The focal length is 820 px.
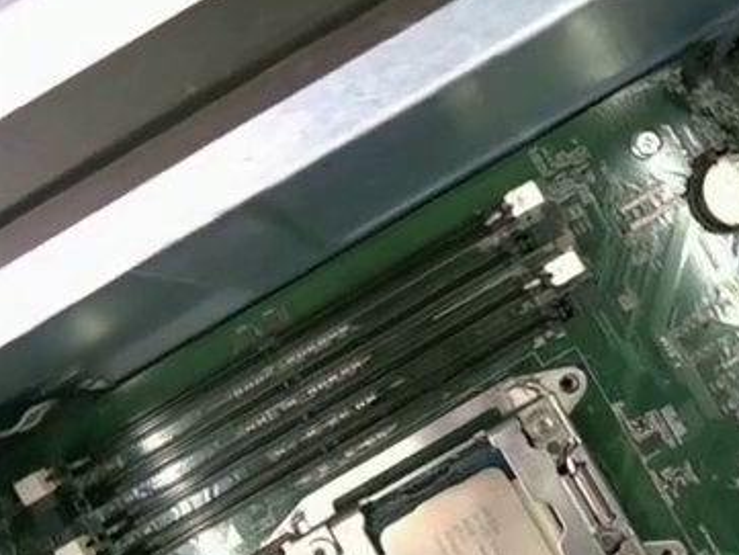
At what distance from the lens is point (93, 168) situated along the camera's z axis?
0.08 metres

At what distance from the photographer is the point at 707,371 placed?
219 millimetres

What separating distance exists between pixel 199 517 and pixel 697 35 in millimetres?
188

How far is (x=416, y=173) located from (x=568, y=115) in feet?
0.20

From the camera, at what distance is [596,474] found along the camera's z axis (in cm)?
21.4

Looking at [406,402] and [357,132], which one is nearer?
[357,132]

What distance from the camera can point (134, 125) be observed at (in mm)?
77

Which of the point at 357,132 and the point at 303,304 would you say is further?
the point at 303,304

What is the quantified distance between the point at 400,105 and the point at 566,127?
0.16 metres

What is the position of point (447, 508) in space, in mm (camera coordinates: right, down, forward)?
(21, 62, 213)

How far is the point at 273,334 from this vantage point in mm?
225

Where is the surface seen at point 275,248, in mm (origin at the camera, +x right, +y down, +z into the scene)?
(-20, -6, 174)

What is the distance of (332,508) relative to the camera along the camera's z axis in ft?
0.73

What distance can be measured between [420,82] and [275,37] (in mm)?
14

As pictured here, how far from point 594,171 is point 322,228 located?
8.5 cm

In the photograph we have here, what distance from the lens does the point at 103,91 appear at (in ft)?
0.25

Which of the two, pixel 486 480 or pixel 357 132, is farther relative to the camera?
pixel 486 480

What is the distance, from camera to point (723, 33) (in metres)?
0.20

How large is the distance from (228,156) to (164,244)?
1.0cm

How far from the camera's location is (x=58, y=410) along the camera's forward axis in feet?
0.73

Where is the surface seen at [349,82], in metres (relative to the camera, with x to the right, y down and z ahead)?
(-0.002, -0.018, 0.077)
